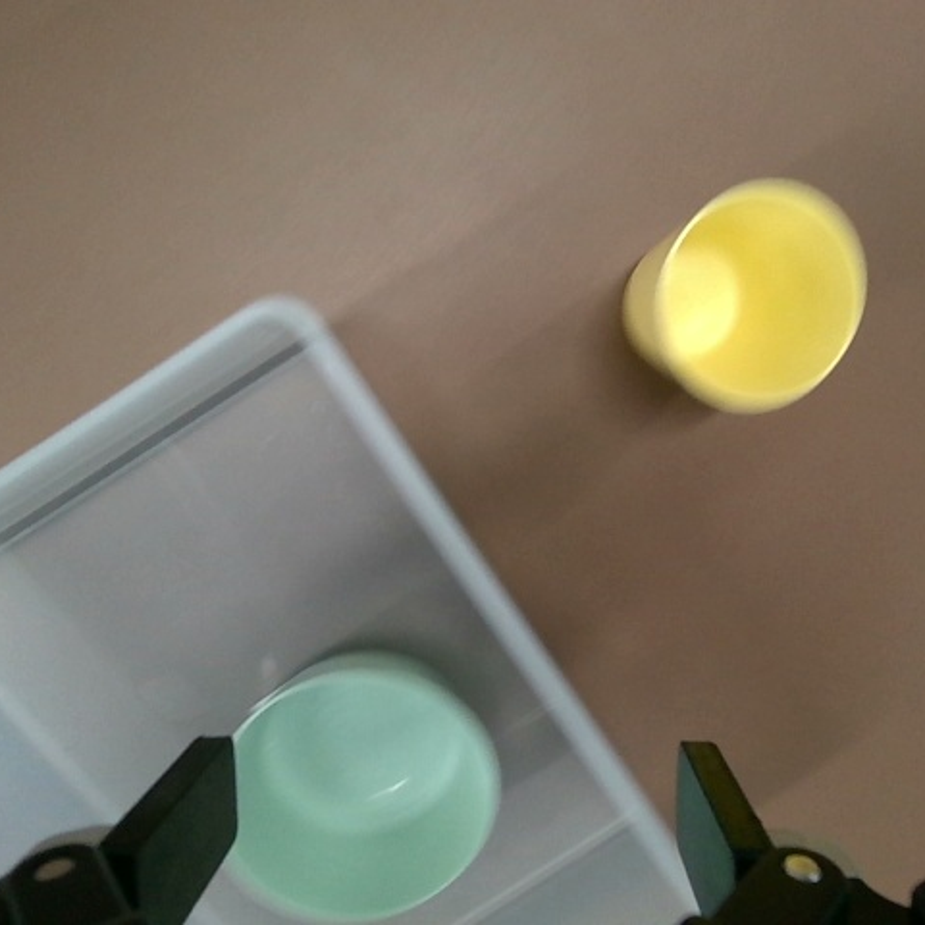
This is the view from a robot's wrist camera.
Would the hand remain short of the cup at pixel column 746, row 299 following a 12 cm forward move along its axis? yep
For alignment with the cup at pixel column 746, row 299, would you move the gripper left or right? Pretty sure it's right.
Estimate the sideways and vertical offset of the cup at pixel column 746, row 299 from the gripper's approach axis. It's 11.8 cm right and 12.4 cm up.
